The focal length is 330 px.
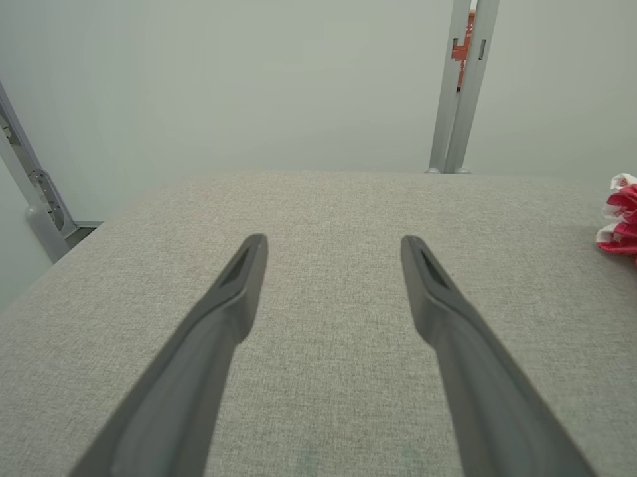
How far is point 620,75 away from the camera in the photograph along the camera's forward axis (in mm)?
576

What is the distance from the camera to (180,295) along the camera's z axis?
260 mm

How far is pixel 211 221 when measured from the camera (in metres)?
0.345

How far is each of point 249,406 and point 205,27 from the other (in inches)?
26.71

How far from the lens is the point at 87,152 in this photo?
0.789 meters

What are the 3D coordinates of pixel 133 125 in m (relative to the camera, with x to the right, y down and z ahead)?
(-0.426, -0.261, 0.737)

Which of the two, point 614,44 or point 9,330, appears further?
point 614,44

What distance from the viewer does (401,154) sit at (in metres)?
0.720

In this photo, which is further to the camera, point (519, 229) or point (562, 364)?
point (519, 229)

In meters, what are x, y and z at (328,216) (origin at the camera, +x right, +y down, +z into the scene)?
(0.011, -0.023, 0.334)

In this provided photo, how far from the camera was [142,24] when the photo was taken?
2.002 ft

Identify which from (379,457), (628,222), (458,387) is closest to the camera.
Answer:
(458,387)

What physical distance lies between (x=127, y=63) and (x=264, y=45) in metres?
0.295

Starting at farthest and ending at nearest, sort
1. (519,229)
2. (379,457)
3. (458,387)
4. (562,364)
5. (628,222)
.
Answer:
(519,229)
(628,222)
(562,364)
(379,457)
(458,387)

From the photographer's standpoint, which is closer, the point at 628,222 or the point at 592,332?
the point at 592,332

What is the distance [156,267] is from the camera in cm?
29.1

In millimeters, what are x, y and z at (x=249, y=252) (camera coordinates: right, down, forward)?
(-21, 4, 97)

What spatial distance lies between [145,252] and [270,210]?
0.128 meters

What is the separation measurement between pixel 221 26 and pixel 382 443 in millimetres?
707

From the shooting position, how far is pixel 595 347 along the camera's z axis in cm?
19.8

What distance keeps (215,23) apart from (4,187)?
1.641 ft

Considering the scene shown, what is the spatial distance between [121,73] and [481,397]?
2.772ft

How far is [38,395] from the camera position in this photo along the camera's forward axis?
0.203 meters
